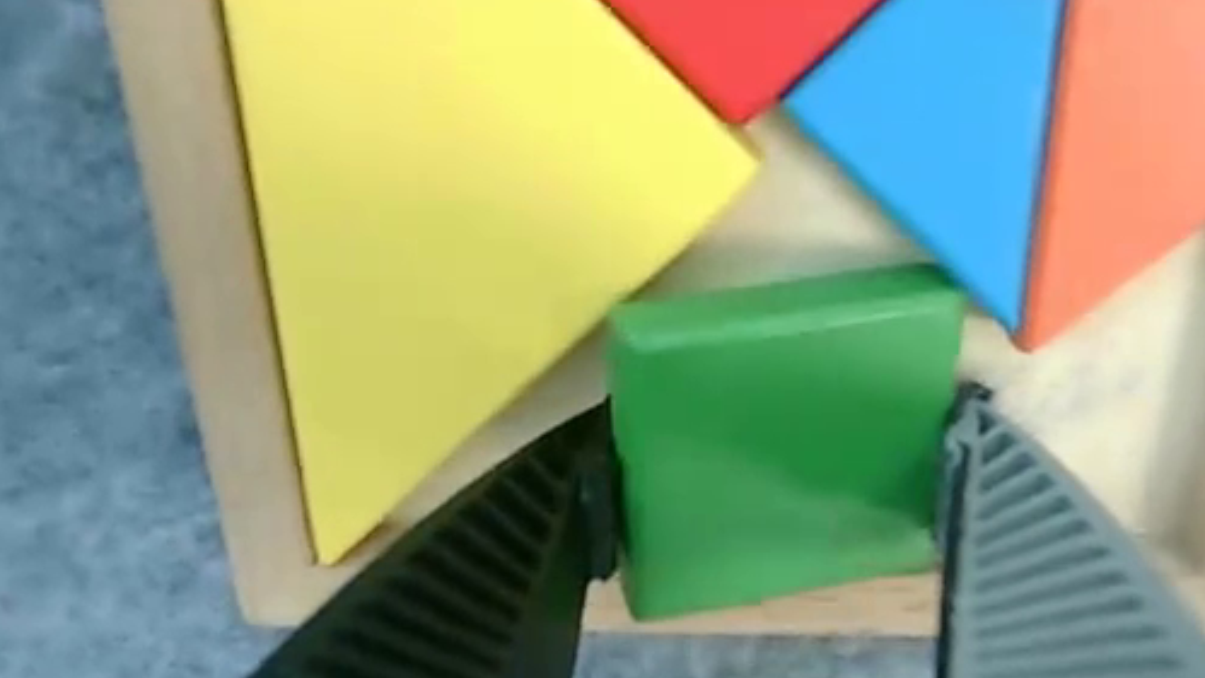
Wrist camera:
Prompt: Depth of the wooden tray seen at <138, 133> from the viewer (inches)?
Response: 4.0 inches from the camera.

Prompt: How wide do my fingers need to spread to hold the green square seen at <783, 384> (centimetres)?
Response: Close to 3.4 centimetres.

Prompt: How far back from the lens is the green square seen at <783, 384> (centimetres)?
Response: It's 10.6 centimetres away.

